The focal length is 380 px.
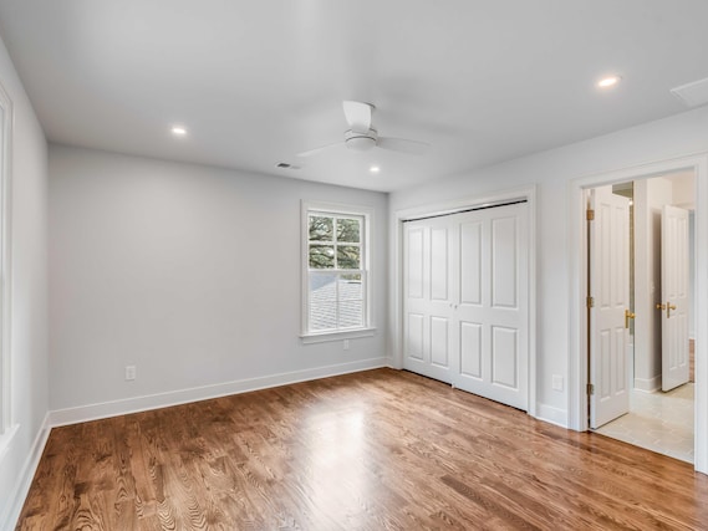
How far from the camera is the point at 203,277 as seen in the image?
398 centimetres

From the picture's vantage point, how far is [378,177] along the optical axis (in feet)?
14.8

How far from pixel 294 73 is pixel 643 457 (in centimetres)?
354

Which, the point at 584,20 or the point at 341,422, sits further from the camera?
the point at 341,422

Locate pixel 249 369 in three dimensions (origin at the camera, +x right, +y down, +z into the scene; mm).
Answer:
(-1171, 1167, 4249)

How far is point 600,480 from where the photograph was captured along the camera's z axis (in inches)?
98.7

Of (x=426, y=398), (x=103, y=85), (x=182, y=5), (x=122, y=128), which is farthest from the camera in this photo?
(x=426, y=398)

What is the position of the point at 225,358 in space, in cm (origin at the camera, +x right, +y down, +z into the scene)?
(-138, 101, 409)

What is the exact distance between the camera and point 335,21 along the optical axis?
67.7 inches

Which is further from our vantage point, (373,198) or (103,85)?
(373,198)

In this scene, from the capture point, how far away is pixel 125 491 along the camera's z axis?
2314 millimetres

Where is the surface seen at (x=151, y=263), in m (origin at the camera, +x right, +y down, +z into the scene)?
(-1.99, -0.02, 3.70)

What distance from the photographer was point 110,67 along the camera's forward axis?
2.08 m

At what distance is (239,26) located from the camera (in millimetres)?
1743

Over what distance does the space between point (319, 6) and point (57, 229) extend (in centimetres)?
307

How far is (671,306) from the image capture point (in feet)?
14.3

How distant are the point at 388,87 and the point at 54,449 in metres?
3.52

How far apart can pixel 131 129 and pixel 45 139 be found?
0.84m

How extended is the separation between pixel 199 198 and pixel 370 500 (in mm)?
3182

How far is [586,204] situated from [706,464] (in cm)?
202

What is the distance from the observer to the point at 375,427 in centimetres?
331

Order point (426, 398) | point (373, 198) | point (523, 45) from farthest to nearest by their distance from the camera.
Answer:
point (373, 198)
point (426, 398)
point (523, 45)
